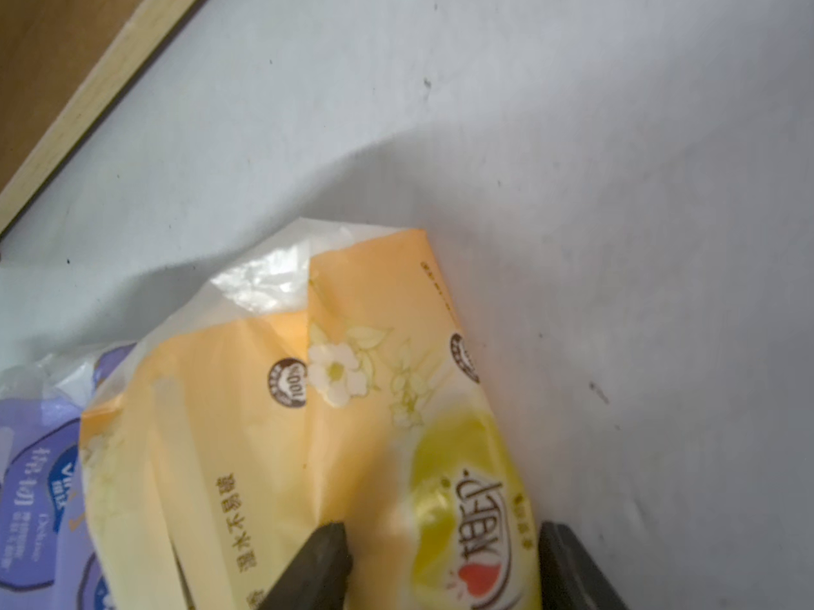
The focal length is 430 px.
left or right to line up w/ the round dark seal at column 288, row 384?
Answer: left
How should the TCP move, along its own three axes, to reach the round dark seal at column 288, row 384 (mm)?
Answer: 34 left; 32 up; 12 forward
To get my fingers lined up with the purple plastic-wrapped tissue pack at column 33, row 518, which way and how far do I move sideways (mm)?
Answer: 113 left
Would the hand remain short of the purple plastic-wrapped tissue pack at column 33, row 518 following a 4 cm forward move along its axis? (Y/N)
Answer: N.
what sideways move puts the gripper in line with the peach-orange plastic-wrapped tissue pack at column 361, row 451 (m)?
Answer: 0.016 left
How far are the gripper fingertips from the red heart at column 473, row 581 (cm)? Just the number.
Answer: 2.3
